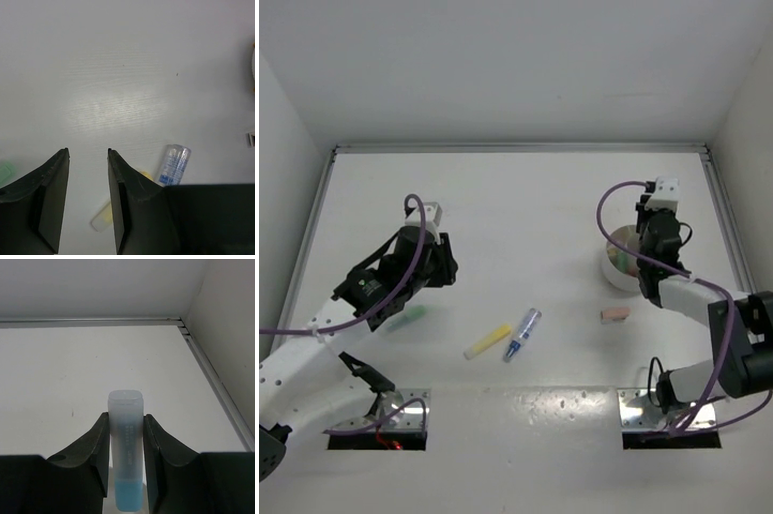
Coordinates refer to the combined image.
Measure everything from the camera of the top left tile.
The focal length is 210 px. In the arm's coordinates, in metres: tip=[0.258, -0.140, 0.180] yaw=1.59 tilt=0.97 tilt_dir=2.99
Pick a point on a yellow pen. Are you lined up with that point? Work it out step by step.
Yellow pen: pixel (103, 218)
Spot straight below the gripper: (65, 149)
Error right in the image ≈ 0.059 m
Error up in the image ≈ -0.110 m
Image right, in the arm's axes = (cos(yaw), sin(yaw)) = (cos(1.59), sin(1.59)) = (-0.019, 1.000)
Image up, in the arm's axes = (-sin(yaw), cos(yaw)) = (-1.000, -0.019)
Move = error right * image right + error up * image up = 0.059 * (-0.019, 1.000) + (-0.110) * (-1.000, -0.019) = (0.109, 0.061) m
Target = tip + move = (0.258, -0.140) + (0.109, 0.061) = (0.367, -0.079) m
Length of the move = sqrt(0.109^2 + 0.061^2) = 0.125 m
Lined up (within 0.02 m)? 0.125 >= 0.02, so no
